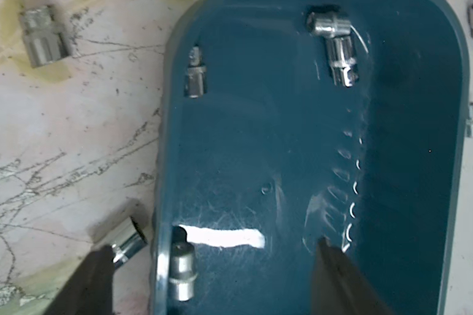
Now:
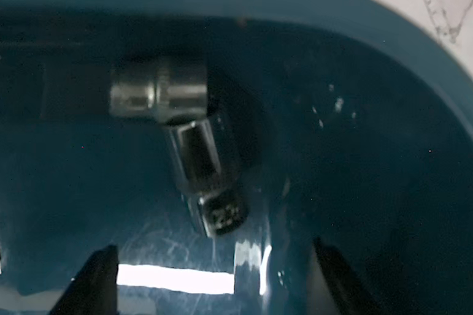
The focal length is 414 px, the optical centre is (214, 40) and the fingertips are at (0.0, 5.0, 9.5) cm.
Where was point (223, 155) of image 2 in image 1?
[354, 52]
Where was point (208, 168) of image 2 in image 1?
[350, 55]
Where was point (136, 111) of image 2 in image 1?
[324, 30]
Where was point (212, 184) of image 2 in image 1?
[351, 61]
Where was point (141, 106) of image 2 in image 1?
[327, 28]
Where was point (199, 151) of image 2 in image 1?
[347, 48]
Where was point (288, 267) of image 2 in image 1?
[370, 110]
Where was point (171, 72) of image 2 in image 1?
[337, 15]
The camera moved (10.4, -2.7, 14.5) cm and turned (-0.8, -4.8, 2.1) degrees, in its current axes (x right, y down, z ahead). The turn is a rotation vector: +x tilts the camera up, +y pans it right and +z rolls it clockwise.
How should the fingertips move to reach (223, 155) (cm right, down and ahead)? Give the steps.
In image 1: (354, 52)
Lens distortion: small
Without the rotation = (354, 52) rotated by (0.8, 4.8, -2.1) degrees = (394, 41)
Disparity in x = 394 - 223 = 171 px
Pixels from centre = 394 - 214 = 180 px
Depth = (focal length · move right - pixels from centre · move ahead) / disparity = (414 · 10.4 - 180 · 14.5) / 171 = (4305.6 - 2610) / 171 = 1695.6 / 171 = 9.9 cm
Right of the camera ≈ 0.2 cm
Down from the camera ≈ 2.6 cm
Offset = (right, down, depth) - fingertips = (0.2, 2.6, 9.9) - (0.0, 5.0, 9.5) = (0.2, -2.4, 0.4) cm
Between the fingers? no
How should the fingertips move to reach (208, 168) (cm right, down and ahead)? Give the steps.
In image 1: (350, 55)
Lens distortion: small
Without the rotation = (350, 55) rotated by (0.8, 4.8, -2.1) degrees = (390, 44)
Disparity in x = 390 - 208 = 182 px
Pixels from centre = 390 - 214 = 176 px
Depth = (focal length · move right - pixels from centre · move ahead) / disparity = (414 · 10.4 - 176 · 14.5) / 182 = (4305.6 - 2552) / 182 = 1753.6 / 182 = 9.6 cm
Right of the camera ≈ -0.1 cm
Down from the camera ≈ 2.8 cm
Offset = (right, down, depth) - fingertips = (-0.1, 2.8, 9.6) - (0.0, 5.0, 9.5) = (-0.1, -2.2, 0.1) cm
Between the fingers? no
